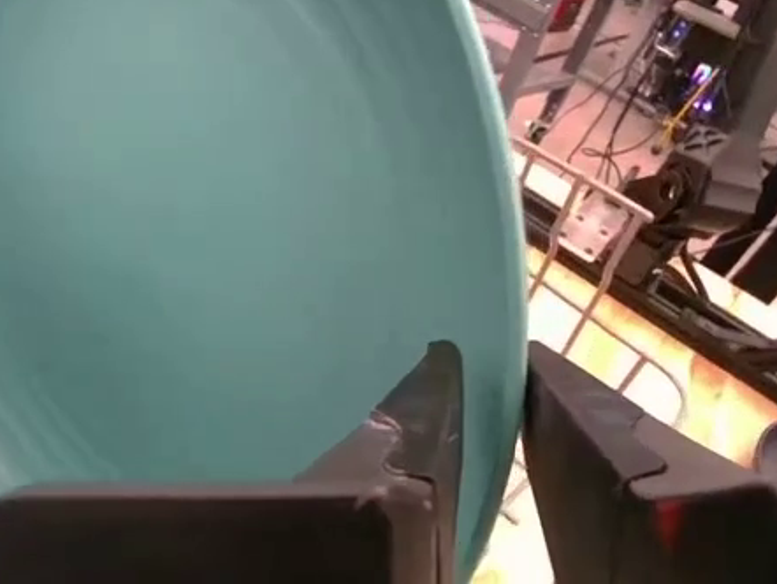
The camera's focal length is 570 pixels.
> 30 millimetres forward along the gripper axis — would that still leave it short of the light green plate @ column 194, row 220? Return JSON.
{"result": true}
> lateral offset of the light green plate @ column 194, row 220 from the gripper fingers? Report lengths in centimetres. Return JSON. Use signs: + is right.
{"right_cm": -7.3}
